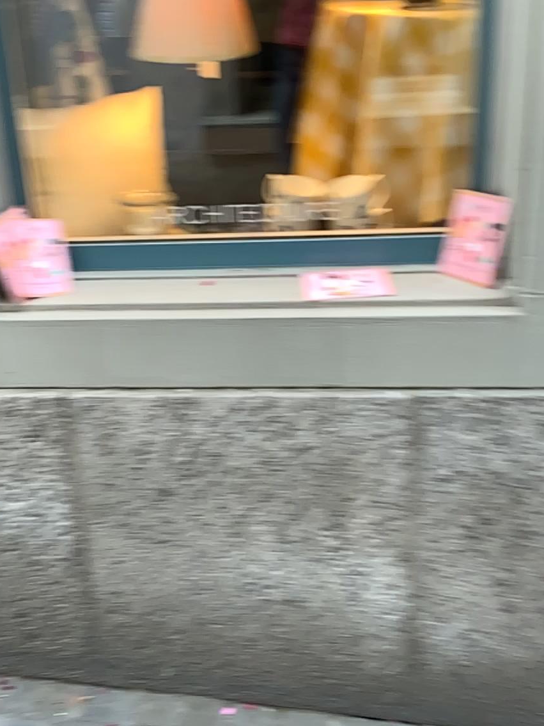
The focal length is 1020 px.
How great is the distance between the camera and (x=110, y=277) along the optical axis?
187 cm

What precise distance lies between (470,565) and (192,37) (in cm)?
108

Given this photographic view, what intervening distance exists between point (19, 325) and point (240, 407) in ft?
1.38

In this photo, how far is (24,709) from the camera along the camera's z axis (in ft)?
6.59

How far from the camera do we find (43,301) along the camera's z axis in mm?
1791

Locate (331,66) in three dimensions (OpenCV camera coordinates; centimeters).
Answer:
(12, -62, 214)

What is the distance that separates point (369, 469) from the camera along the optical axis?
1.84 metres

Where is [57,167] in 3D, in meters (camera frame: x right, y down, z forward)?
(-0.41, -0.38, 1.92)

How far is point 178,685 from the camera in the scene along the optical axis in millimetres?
2066

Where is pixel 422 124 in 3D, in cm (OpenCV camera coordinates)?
(29, -47, 202)

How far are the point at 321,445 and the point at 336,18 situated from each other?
904 mm

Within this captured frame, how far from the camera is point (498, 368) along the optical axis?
1.75 metres

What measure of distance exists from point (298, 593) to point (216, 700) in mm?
307

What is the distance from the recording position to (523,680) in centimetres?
200

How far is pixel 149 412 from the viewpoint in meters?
1.83

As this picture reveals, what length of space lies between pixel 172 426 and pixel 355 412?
329 millimetres

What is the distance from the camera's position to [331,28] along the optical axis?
211cm

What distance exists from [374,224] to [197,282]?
0.47 m
